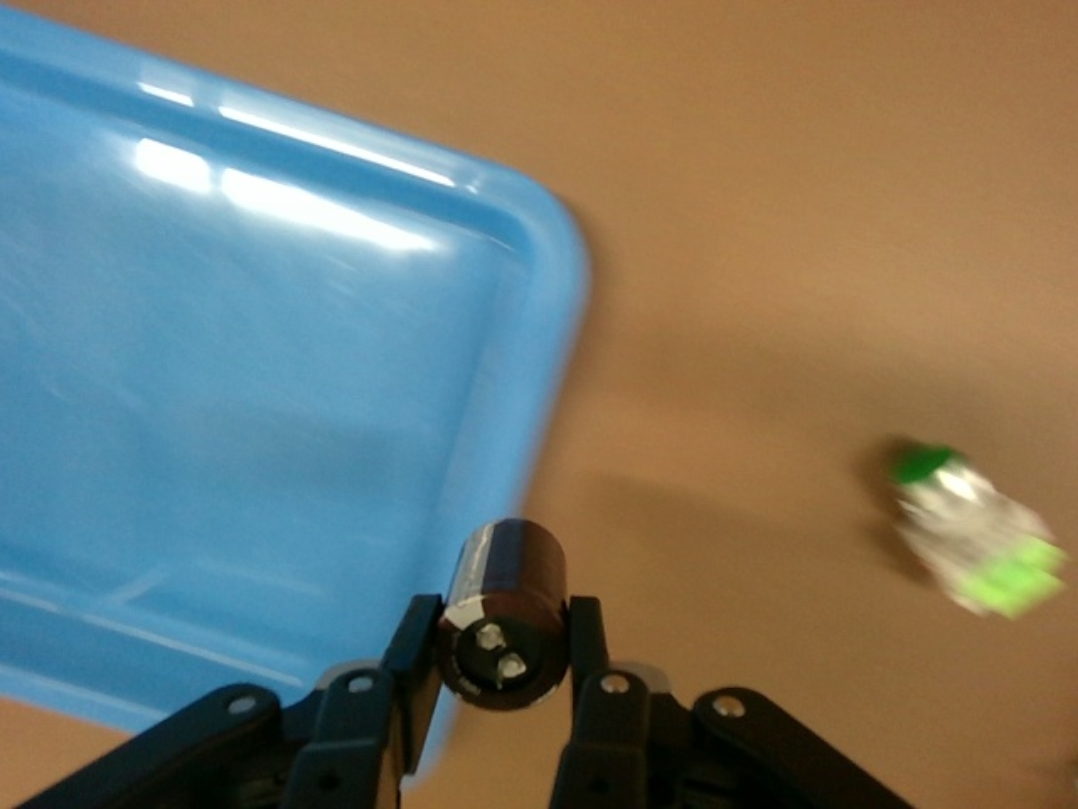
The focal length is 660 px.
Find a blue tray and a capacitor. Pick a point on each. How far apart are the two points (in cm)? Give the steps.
Blue tray: at (290, 319), depth ~ 26.3 cm
Capacitor: at (502, 636), depth ~ 14.0 cm
Gap across the image ~ 12.7 cm
Depth gap = 26.3 - 14.0 = 12.3 cm
Distance = sqrt(gap across the image**2 + depth gap**2) = sqrt(12.7**2 + 12.3**2) = 17.7 cm
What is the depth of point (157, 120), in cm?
24.1
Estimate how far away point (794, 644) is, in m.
0.29
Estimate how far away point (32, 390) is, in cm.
27.4
